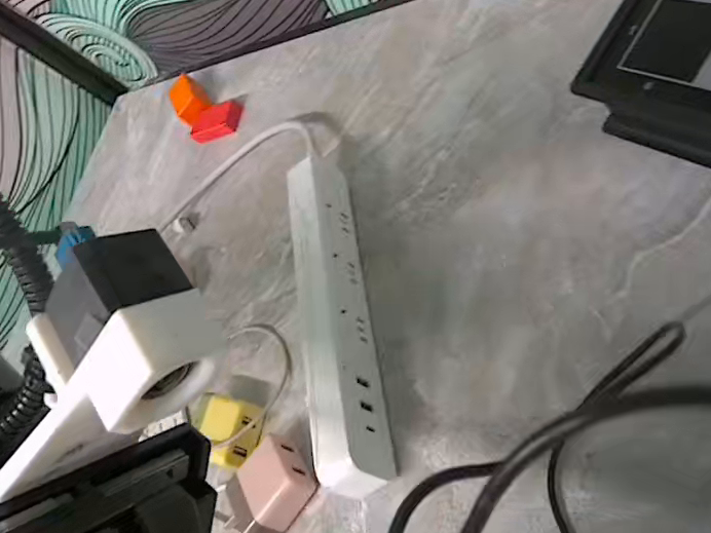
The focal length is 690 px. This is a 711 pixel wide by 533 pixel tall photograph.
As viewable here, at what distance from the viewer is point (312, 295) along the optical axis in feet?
1.418

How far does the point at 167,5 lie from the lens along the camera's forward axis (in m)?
0.748

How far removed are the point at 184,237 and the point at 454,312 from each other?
0.331 metres

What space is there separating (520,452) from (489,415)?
0.029 metres

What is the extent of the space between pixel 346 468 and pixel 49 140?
72.9 cm

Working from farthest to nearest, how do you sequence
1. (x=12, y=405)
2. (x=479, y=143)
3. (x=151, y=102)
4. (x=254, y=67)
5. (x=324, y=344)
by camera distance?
(x=151, y=102) > (x=254, y=67) > (x=479, y=143) > (x=324, y=344) > (x=12, y=405)

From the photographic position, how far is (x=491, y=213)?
0.420 metres

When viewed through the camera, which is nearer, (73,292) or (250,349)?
(73,292)

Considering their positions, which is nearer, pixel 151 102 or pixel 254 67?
pixel 254 67

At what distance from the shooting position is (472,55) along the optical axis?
18.91 inches

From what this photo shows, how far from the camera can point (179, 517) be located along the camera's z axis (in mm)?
241

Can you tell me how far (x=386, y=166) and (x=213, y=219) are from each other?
202mm

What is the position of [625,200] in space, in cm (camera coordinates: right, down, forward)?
(14.0, -3.4, 36.7)

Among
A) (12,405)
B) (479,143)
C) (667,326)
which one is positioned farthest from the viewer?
(479,143)

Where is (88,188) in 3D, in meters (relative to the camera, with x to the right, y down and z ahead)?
(-0.339, -0.095, 0.858)

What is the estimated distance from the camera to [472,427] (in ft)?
1.240

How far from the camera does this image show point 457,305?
41.2cm

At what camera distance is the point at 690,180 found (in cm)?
34.7

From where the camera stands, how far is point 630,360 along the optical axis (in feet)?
1.107

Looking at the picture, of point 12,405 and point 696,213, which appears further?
point 696,213

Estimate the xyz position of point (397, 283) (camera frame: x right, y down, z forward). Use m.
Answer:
(0.026, 0.008, 0.450)

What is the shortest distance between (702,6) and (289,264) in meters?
0.314

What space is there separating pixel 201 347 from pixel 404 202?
0.288 m
